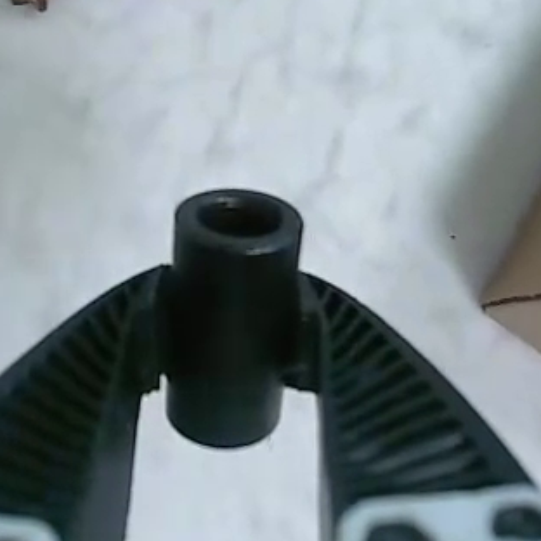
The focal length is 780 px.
What's the distance to the black sleeve at pixel 236,269 from the camera position? 11.4 centimetres
real length of the black sleeve at pixel 236,269? 4.2 centimetres
Find the true width of the black sleeve at pixel 236,269. 2.4 centimetres
